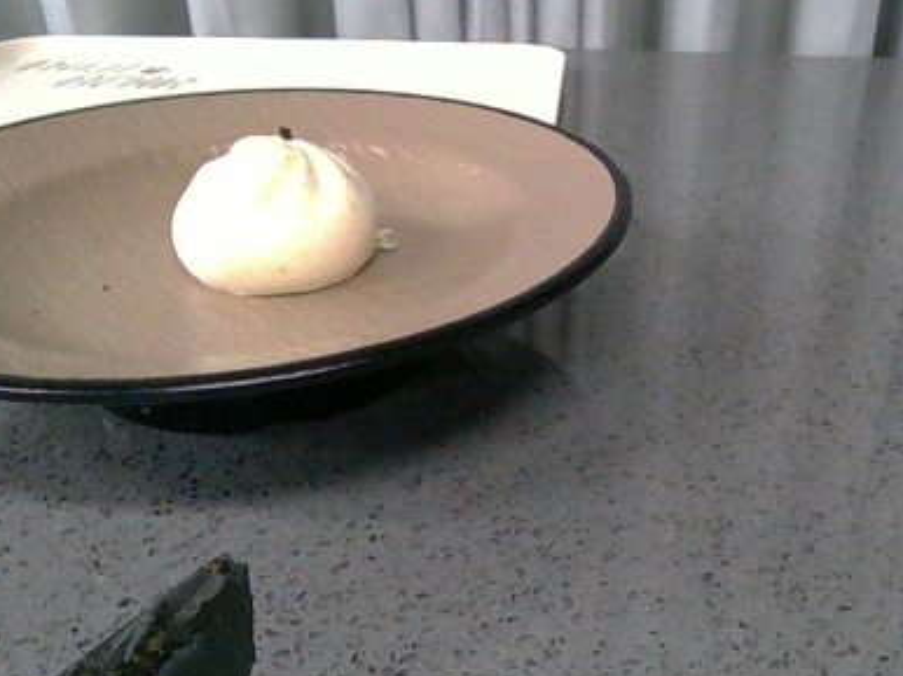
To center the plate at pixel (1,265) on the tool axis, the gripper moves 16.4 centimetres left and 3.6 centimetres down.
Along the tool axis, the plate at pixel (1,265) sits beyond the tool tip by 17.4 centimetres.
